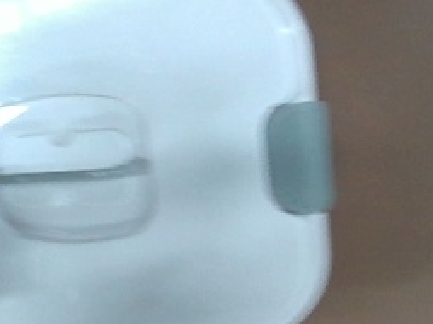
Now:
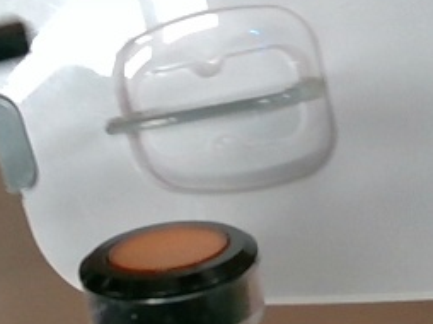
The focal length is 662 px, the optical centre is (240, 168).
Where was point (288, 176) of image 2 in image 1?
[115, 234]
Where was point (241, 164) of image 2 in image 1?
[78, 220]
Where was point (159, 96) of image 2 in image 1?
[17, 156]
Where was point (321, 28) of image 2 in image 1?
[148, 120]
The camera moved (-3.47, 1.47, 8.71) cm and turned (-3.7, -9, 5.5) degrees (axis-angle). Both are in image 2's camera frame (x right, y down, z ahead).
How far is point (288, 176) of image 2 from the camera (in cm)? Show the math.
Match in image 1: (115, 234)
Lens distortion: small
Without the rotation = (115, 234) rotated by (3.7, 9, -5.5) degrees = (225, 197)
Parallax in x = 225 - 288 = -63 px
Pixels from centre = 225 - 240 = -15 px
Depth = (focal length * move right - pixels from centre * move ahead) / parallax = (662 * (-3.47) - (-15) * 8.71) / (-63) = (-2297.14 - (-130.65)) / (-63) = -2166.49 / (-63) = 34.4 cm
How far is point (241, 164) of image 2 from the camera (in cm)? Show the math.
Match in image 1: (78, 220)
Lens distortion: small
Without the rotation = (78, 220) rotated by (3.7, 9, -5.5) degrees = (189, 186)
Parallax in x = 189 - 241 = -52 px
Pixels from centre = 189 - 240 = -51 px
Depth = (focal length * move right - pixels from centre * move ahead) / parallax = (662 * (-3.47) - (-51) * 8.71) / (-52) = (-2297.14 - (-444.21)) / (-52) = -1852.93 / (-52) = 35.6 cm
